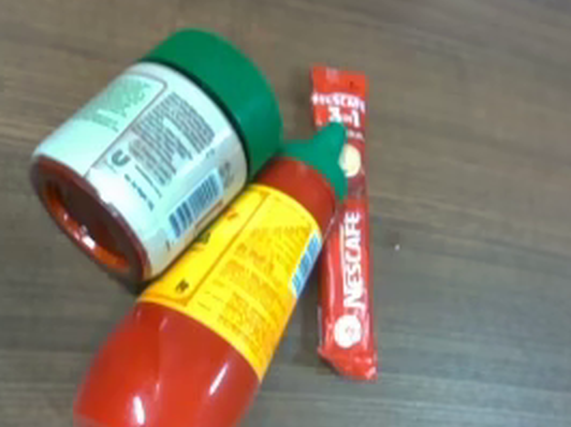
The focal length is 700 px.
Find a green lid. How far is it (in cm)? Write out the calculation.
Pixel: (194, 50)
Opposite edges: (173, 33), (276, 148)
Size in pixels = sqrt((276 - 173)^2 + (148 - 33)^2) = 154 px
Real size: about 6.0 cm
Depth = focal length * real size / size in pixels = 700 * 6.0 / 154 = 27.3 cm
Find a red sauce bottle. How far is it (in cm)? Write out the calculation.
Pixel: (179, 367)
Opposite edges: (180, 260), (284, 329)
Size in pixels = sqrt((284 - 180)^2 + (329 - 260)^2) = 125 px
Real size: about 4.8 cm
Depth = focal length * real size / size in pixels = 700 * 4.8 / 125 = 26.9 cm
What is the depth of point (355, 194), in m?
0.337
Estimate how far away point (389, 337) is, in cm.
34.5
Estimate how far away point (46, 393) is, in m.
0.284
